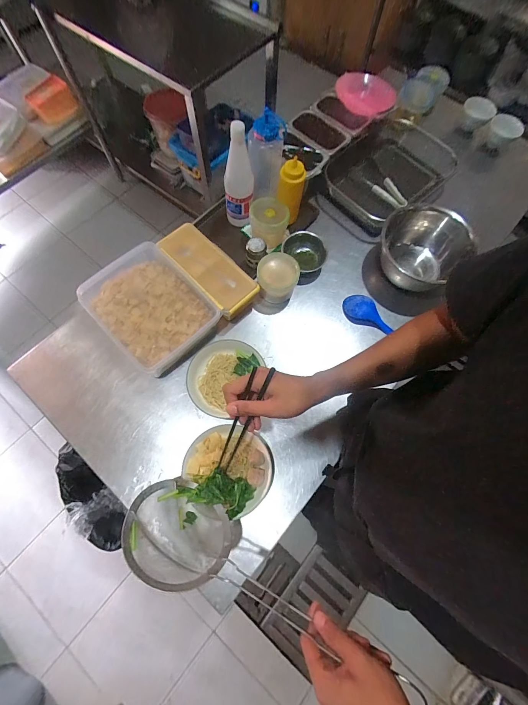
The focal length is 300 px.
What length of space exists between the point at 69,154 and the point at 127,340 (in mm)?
1357

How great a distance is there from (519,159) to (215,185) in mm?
1145

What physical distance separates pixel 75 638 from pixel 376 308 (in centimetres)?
163.8

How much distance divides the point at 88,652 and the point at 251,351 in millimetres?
1406

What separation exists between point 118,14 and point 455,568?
1808 millimetres

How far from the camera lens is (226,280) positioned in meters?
0.691

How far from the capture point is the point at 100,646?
1172mm

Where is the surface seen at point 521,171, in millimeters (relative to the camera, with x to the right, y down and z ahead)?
(889, -625, 1028)

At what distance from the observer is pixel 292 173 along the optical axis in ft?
2.288

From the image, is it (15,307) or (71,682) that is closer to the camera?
(71,682)

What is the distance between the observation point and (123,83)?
59.63 inches

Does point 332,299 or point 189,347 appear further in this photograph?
point 332,299

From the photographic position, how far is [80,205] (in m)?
1.565

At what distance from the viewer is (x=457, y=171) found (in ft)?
3.112

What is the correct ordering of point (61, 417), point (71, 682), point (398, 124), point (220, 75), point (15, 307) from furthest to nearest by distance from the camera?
point (15, 307)
point (220, 75)
point (71, 682)
point (398, 124)
point (61, 417)

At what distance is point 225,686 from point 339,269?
1.545m

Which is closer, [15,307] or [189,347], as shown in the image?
[189,347]

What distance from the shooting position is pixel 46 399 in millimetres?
653

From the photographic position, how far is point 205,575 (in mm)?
439

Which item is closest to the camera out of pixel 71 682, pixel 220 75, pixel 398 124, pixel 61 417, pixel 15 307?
pixel 61 417

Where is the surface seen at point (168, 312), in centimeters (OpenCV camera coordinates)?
(-22.4, -9.4, 69.5)

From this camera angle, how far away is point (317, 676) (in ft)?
1.113

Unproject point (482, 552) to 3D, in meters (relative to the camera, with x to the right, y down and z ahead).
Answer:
(0.265, 0.242, 0.361)
